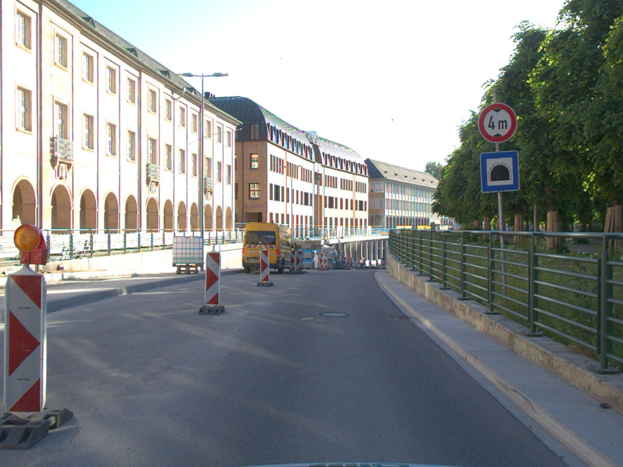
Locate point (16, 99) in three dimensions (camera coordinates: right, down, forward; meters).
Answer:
(-14.53, -6.29, 31.25)

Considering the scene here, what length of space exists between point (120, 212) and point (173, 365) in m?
38.6

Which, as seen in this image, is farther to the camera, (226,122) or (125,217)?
(226,122)

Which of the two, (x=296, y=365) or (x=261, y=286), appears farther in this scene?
(x=261, y=286)

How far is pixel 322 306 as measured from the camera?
46.7 feet

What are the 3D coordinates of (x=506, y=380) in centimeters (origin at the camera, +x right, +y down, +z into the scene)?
(201, 144, 644)

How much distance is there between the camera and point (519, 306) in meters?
9.41

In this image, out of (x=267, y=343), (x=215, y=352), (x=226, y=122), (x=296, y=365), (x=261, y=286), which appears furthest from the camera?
(x=226, y=122)

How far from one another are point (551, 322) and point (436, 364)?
161 centimetres

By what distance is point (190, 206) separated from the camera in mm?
58684

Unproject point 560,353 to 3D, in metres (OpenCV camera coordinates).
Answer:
(2.64, 1.21, 6.60)

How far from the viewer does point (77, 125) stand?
123 feet

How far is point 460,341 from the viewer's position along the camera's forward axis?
8776 millimetres

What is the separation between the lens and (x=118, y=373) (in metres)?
6.92

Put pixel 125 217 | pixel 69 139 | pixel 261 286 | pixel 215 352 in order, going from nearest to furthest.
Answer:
pixel 215 352, pixel 261 286, pixel 69 139, pixel 125 217

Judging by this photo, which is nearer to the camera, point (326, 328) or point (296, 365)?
point (296, 365)

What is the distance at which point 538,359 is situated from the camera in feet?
23.6

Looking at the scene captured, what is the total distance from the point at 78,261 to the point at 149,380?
22.0m

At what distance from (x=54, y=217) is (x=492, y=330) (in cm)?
3699

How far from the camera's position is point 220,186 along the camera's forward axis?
222ft

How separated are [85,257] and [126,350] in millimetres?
26321

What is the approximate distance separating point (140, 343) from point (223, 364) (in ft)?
6.52

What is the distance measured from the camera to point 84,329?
33.0ft
